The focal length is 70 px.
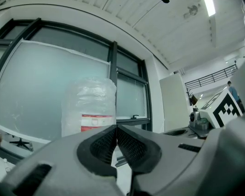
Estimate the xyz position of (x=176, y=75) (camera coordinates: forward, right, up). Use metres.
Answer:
(1.055, 0.974, 0.382)

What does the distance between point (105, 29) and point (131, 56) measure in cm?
85.6

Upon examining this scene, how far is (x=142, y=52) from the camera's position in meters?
1.45

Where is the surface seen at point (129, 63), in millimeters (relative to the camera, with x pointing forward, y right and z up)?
(1529, 185, 815)

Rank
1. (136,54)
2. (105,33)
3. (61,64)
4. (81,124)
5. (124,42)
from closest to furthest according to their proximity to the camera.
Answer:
(81,124)
(61,64)
(105,33)
(124,42)
(136,54)

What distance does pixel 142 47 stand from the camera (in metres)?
1.31

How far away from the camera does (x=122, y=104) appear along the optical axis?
1.07 m

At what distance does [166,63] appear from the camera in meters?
2.02

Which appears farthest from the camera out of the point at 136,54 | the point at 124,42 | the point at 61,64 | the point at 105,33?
the point at 136,54

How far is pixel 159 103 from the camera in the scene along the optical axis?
1.26m

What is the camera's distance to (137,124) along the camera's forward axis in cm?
110.6

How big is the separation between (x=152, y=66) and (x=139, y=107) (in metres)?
1.00

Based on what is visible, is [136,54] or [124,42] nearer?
[124,42]

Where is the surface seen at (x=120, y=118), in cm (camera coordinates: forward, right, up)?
(99.3, -2.4, -30.1)

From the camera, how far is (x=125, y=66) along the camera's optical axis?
55.63 inches

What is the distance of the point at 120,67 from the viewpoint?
1.31m

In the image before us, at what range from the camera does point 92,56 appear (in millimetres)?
883

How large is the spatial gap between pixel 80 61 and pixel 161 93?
4.839 feet

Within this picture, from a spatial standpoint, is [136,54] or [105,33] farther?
[136,54]

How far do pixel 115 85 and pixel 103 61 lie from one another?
0.45 meters

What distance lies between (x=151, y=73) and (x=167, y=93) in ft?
1.89

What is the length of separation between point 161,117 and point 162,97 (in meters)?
0.37

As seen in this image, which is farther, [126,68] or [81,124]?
[126,68]
